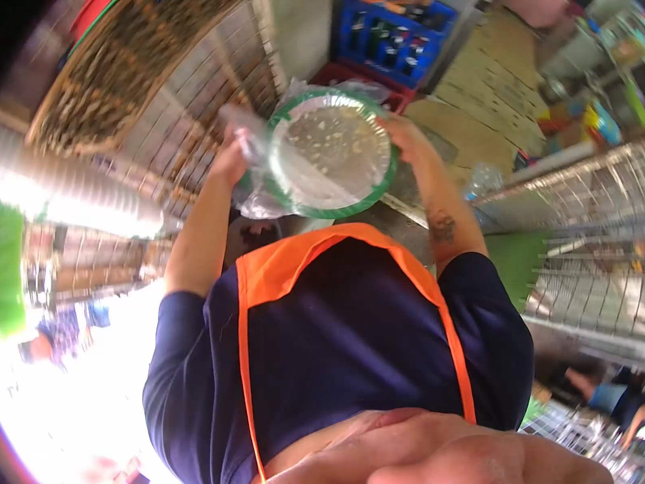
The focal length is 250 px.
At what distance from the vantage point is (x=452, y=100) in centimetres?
120.7

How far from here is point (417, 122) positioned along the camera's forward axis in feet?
4.019

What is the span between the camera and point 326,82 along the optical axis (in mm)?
941

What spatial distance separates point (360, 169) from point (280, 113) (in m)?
0.190

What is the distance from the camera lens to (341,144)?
444mm

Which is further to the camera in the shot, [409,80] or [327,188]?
[409,80]

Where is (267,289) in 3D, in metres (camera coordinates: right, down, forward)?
(-0.060, 0.051, 0.265)

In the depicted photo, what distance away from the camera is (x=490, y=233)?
33.46 inches

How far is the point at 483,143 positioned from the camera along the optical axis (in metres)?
1.187

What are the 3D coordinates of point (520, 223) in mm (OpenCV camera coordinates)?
(714, -75, 690)

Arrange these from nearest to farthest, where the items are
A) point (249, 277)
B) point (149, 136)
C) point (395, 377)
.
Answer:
point (395, 377) → point (249, 277) → point (149, 136)

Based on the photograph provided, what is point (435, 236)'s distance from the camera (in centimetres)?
38.6

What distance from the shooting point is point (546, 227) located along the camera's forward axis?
557mm

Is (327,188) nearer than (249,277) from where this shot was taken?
No

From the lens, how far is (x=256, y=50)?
470mm

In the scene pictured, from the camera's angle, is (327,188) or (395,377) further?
(327,188)

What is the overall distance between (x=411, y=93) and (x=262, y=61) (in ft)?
2.312

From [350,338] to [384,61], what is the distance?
102.5 centimetres

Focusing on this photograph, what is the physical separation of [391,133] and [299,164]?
0.575ft

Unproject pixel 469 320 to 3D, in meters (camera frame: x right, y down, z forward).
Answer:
(0.136, 0.073, 0.195)

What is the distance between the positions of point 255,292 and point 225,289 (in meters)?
0.043

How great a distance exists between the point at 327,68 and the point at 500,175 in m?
0.983

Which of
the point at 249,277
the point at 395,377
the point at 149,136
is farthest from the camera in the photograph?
the point at 149,136
